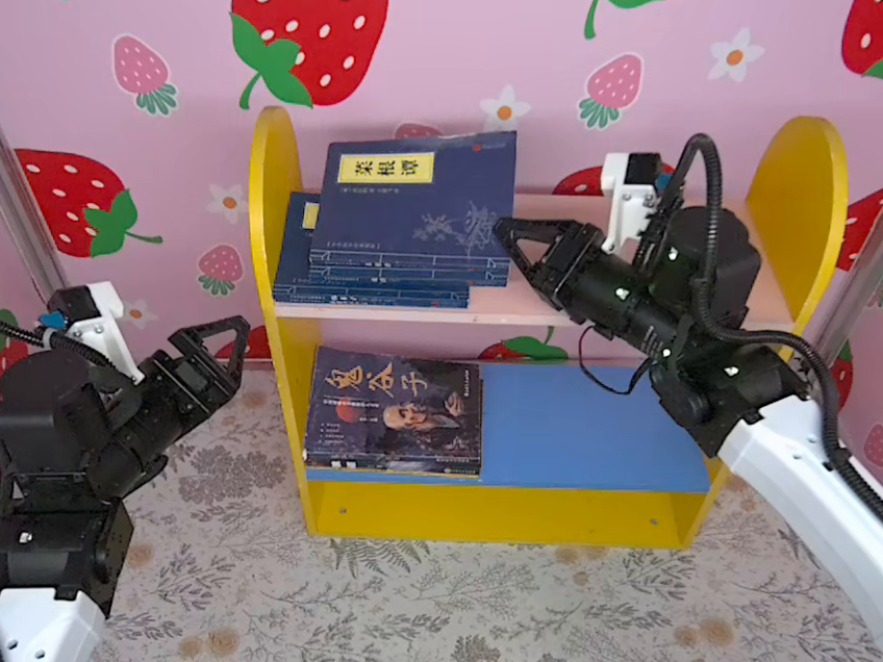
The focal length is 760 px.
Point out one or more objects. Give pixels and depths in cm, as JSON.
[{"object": "dark portrait cover book", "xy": [370, 410], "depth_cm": 93.3}]
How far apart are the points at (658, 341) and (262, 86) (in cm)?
61.9
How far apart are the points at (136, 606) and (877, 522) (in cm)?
82.8
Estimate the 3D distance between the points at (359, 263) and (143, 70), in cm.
45.6
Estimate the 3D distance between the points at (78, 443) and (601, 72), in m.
0.76
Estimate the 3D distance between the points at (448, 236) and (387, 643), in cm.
50.7
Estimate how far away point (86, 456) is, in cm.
52.2
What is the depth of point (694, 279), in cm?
52.6
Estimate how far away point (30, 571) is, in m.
0.49
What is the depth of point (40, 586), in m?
0.48
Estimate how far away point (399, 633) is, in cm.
94.5
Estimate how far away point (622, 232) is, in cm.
64.9
